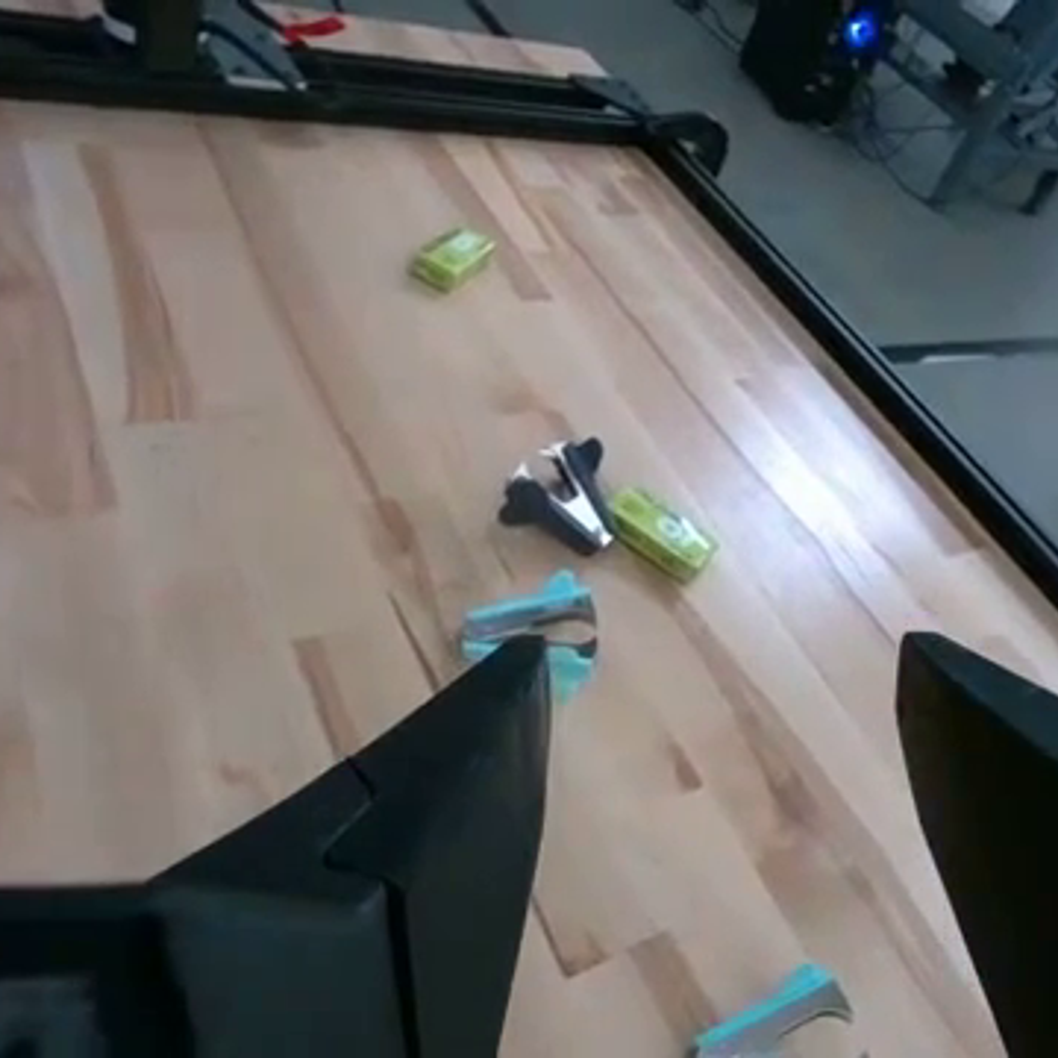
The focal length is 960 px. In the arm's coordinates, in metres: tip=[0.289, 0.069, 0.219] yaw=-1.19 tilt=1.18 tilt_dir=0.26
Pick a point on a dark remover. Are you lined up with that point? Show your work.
Dark remover: at (565, 492)
Going straight down, the gripper lands: below the image
Offset right in the image: about 0.008 m
Offset up in the image: about 0.273 m
Image right, in the arm's axes = (cos(yaw), sin(yaw)) = (cos(-1.19), sin(-1.19)) = (0.372, -0.928)
Image up, in the arm's axes = (-sin(yaw), cos(yaw)) = (0.928, 0.372)
Move = offset right * image right + offset up * image up = 0.008 * (0.372, -0.928) + 0.273 * (0.928, 0.372) = (0.256, 0.094) m
Target = tip + move = (0.289, 0.069) + (0.256, 0.094) = (0.545, 0.163) m
Distance to move = sqrt(0.256^2 + 0.094^2) = 0.273 m
Lined up (within 0.02 m)? 0.273 >= 0.02, so no
